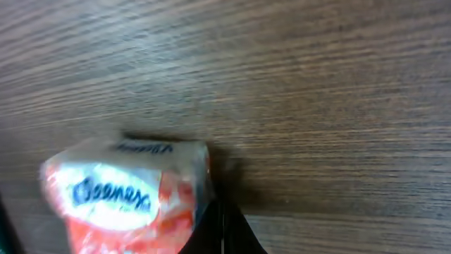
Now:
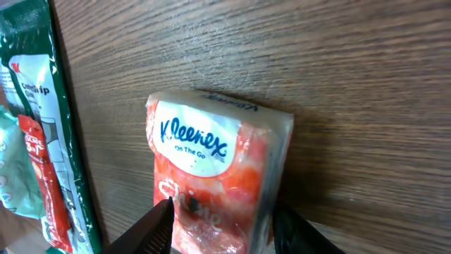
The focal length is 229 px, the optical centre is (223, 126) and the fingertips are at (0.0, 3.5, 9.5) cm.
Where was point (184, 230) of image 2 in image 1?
out of view
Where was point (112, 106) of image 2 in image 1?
[26, 131]
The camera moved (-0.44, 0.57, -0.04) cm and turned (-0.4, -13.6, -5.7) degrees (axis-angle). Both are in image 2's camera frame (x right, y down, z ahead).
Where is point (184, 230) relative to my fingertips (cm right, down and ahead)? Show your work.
Match in image 1: out of view, so can't triangulate
Estimated depth ≈ 9.8 cm
Right of the camera = (x − centre x) × depth / focal length = (184 − 223) × 9.8 / 229 = -1.7 cm
Down from the camera = (y − centre y) × depth / focal length = (230 − 126) × 9.8 / 229 = 4.5 cm
From the fingertips = (right, down, depth) − fingertips = (-1.7, 4.5, 9.8) − (0.0, 3.5, 9.5) = (-1.7, 1.0, 0.3) cm
Between the fingers? maybe
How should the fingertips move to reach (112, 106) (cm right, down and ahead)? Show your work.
Match in image 1: (26, 131)
Lens distortion: small
With the camera's turn undone = (26, 131) rotated by (0.4, 13.6, 5.7) degrees = (106, 115)
Parallax in y = 115 − 106 = 9 px, too small to triangulate
Estimated depth ≈ 15.2 cm
Right of the camera = (x − centre x) × depth / focal length = (112 − 223) × 15.2 / 229 = -7.4 cm
Down from the camera = (y − centre y) × depth / focal length = (106 − 126) × 15.2 / 229 = -1.3 cm
From the fingertips = (right, down, depth) − fingertips = (-7.4, -1.3, 15.2) − (0.0, 3.5, 9.5) = (-7.4, -4.8, 5.7) cm
Between the fingers? no
